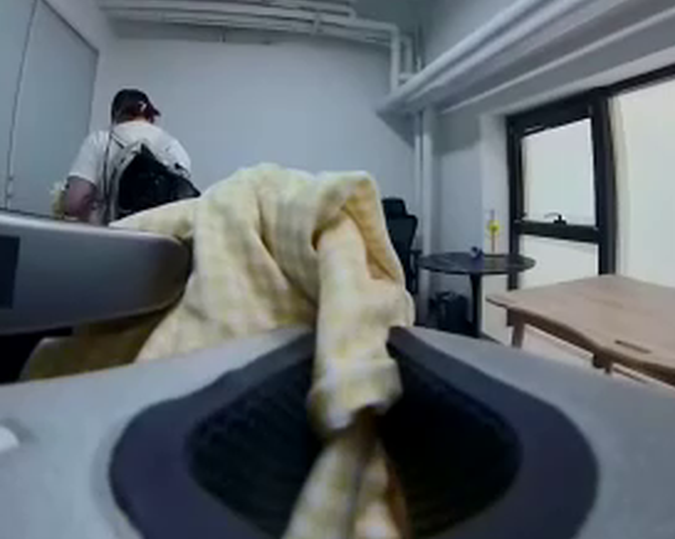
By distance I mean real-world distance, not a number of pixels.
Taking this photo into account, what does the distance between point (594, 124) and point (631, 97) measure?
0.994ft

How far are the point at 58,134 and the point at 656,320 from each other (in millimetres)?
3930

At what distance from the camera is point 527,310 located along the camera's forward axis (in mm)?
1470

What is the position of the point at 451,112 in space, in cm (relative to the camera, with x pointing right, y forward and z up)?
(113.1, 332.6, 149.2)

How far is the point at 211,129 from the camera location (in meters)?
3.432

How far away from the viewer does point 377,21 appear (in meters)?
3.324

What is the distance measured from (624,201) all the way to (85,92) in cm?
444.2

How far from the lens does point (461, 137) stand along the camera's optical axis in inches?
127.02

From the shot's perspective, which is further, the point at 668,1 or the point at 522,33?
the point at 522,33

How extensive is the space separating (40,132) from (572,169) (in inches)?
157.05

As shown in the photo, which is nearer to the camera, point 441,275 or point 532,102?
point 532,102

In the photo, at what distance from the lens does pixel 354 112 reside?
3666mm

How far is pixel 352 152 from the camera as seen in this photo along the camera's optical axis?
3.727m

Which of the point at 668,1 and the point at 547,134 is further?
the point at 547,134

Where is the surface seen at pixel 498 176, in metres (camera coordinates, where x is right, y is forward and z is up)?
(1.370, 2.948, 0.730)

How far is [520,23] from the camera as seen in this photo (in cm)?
154.0

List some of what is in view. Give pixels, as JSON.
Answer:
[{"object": "clothing", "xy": [280, 236]}]

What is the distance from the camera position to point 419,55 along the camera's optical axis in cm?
346.5
